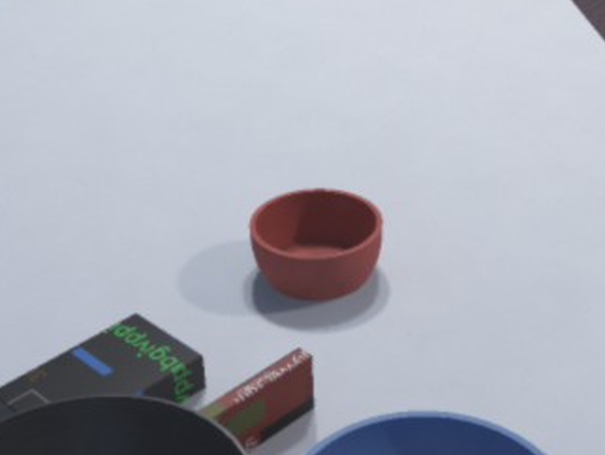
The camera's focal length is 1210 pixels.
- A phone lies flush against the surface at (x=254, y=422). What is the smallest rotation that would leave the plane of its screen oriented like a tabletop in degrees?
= 90
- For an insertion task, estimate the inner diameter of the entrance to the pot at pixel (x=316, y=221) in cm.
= 9.3
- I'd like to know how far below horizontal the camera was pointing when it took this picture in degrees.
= 32
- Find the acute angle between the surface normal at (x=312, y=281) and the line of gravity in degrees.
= 80
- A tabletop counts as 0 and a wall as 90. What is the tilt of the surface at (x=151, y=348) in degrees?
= 0
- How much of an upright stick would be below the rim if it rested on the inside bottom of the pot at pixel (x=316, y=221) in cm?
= 3.9
